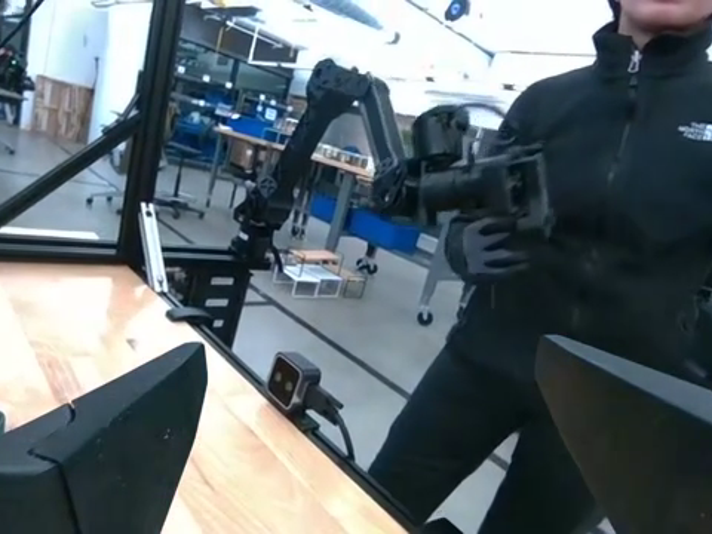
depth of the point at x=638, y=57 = 596 mm.
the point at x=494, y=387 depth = 703 mm.
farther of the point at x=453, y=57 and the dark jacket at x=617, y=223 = The point at x=453, y=57.
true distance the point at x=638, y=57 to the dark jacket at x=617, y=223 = 202 mm.
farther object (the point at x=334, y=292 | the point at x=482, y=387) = The point at x=334, y=292.
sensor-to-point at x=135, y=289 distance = 654 mm.
